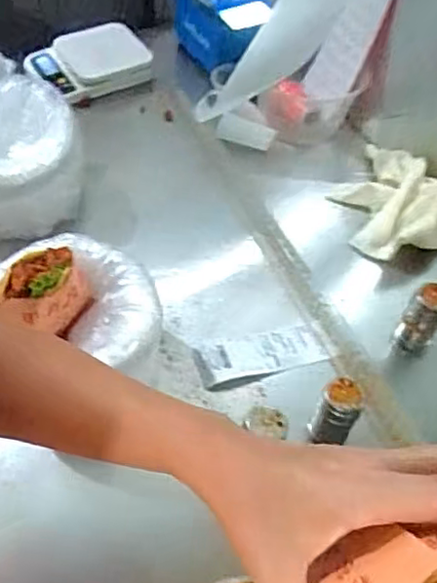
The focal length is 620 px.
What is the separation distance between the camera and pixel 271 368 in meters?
0.695

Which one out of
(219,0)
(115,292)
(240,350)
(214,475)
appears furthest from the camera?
(219,0)

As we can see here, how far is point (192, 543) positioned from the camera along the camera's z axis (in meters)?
0.561

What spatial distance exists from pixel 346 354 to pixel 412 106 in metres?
0.419

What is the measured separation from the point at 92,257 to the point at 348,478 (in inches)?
17.13

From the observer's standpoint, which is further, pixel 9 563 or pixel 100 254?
pixel 100 254

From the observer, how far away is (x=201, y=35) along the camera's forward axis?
103.5cm

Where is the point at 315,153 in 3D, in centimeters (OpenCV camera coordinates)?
(14.3, -20.4, 97.0)

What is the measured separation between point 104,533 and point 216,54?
0.769 m

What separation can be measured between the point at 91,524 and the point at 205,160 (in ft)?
1.889

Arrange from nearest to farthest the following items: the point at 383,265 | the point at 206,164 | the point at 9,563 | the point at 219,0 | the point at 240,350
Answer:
the point at 9,563, the point at 240,350, the point at 383,265, the point at 206,164, the point at 219,0

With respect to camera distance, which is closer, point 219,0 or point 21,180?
point 21,180

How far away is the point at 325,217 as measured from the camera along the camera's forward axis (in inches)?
35.91

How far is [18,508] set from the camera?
576mm

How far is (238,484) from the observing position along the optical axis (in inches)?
12.11

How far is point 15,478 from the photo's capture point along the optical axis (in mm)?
587

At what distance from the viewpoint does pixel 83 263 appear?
651mm

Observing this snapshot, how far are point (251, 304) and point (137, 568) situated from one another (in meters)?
0.345

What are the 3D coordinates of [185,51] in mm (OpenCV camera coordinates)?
(-56, -386, 1042)

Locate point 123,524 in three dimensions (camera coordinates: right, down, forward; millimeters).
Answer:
(-92, 226, 575)

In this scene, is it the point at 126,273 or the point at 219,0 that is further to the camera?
the point at 219,0

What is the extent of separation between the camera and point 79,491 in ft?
1.926

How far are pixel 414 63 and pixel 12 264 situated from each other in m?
0.625
